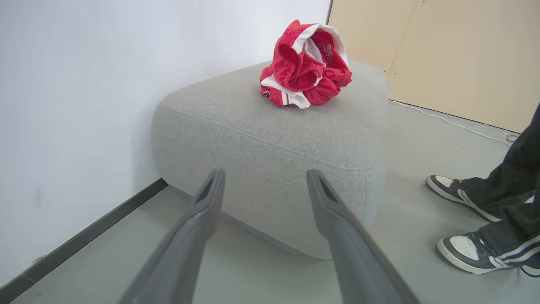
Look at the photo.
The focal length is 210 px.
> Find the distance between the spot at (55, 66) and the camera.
34 centimetres.
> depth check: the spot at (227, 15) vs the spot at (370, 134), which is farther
The spot at (227, 15).
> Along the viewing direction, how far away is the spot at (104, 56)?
40 centimetres.
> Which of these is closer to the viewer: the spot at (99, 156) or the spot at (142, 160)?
The spot at (99, 156).
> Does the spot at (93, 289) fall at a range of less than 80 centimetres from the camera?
Yes.
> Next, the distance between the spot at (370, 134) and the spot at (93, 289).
67 centimetres.
